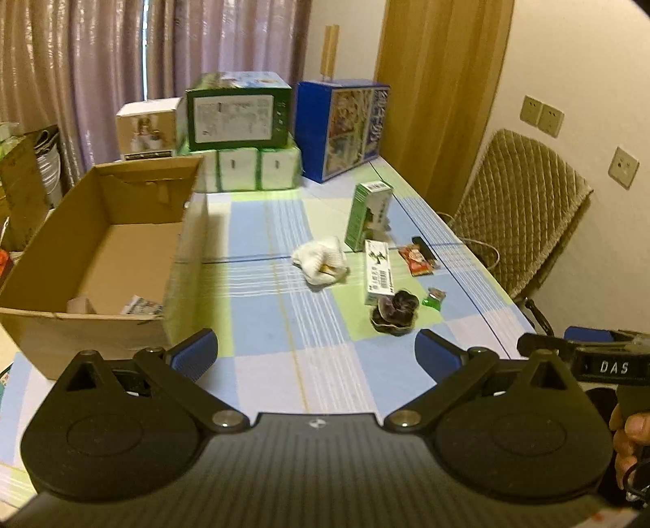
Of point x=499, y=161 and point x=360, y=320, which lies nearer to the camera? point x=360, y=320
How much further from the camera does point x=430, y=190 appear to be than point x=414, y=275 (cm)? 59.9cm
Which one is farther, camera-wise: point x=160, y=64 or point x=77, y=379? point x=160, y=64
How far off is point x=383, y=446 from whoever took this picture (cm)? 5.1cm
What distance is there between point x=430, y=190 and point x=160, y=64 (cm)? 138.8cm
